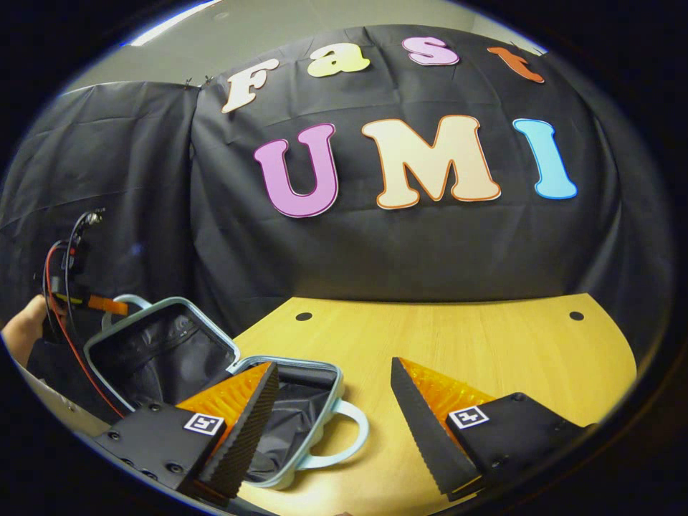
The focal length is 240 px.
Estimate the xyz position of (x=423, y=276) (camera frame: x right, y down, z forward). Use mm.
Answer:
(248, 64, 686)

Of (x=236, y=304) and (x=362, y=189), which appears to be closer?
(x=362, y=189)

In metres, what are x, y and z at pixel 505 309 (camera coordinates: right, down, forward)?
(0.510, 0.176, 0.573)

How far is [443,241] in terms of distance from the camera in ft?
2.072

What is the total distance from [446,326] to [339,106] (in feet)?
2.693

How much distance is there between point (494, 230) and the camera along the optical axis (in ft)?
1.876

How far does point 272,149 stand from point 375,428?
904mm

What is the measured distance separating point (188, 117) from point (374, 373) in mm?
1335

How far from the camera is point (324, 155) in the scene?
2.059 ft

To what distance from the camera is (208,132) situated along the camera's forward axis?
2.376 ft

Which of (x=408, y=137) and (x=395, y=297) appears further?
(x=395, y=297)

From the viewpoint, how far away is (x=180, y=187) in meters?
0.739

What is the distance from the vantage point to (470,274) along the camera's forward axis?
636 millimetres

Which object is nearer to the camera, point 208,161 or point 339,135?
point 339,135

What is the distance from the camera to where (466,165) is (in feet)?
1.792

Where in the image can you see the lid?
[155,355]

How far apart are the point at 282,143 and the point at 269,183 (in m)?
0.165

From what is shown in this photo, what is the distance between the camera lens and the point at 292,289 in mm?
858
